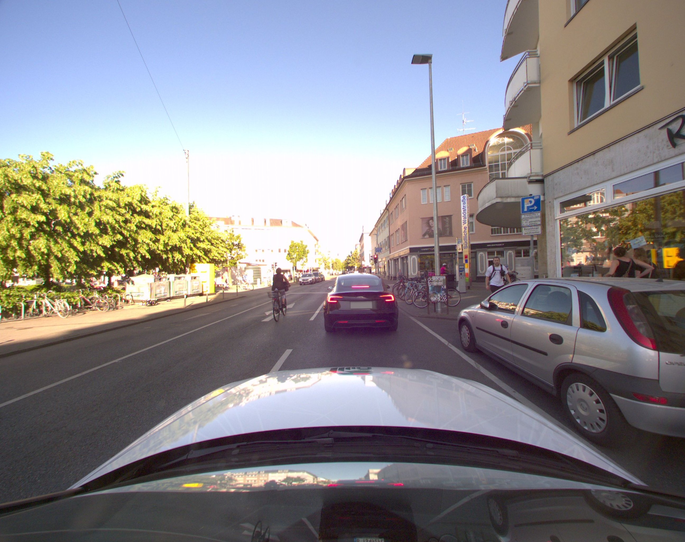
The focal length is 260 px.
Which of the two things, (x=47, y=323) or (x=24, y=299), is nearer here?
(x=47, y=323)

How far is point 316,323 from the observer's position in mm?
7670

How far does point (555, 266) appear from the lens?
27.2 ft

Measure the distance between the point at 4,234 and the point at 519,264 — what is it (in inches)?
1256

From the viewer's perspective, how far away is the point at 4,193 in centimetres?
972

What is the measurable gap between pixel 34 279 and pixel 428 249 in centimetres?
2745

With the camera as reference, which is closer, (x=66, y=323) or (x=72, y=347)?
(x=72, y=347)

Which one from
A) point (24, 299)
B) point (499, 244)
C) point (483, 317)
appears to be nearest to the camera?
point (483, 317)

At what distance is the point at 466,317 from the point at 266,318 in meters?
6.30

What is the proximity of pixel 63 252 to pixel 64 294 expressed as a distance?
184 cm

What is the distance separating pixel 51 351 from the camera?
19.5 feet

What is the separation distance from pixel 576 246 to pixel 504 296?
674cm

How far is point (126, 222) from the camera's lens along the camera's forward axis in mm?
13825

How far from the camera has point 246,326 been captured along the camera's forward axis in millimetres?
7391

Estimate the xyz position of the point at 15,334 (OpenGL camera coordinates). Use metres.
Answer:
(-9.75, -1.88, -7.52)

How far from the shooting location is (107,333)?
7820 millimetres

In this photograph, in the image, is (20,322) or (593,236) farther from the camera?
(20,322)

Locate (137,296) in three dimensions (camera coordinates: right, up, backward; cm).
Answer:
(-1165, -149, -1422)

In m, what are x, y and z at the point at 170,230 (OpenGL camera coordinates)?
(-11.58, 2.51, -16.74)

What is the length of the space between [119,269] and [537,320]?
17.0 m

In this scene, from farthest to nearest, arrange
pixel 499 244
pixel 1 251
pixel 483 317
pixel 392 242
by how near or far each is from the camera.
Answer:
pixel 392 242 > pixel 499 244 > pixel 1 251 > pixel 483 317

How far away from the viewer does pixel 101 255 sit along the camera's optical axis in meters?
12.2

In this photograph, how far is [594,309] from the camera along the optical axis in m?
2.35
